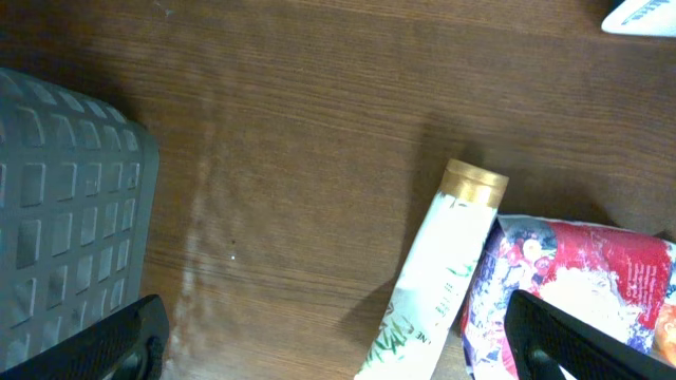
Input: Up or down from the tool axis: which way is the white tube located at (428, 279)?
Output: Down.
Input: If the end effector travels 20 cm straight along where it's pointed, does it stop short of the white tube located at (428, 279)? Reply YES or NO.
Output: NO.
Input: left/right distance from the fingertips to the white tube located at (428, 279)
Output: Right 7.4 cm.
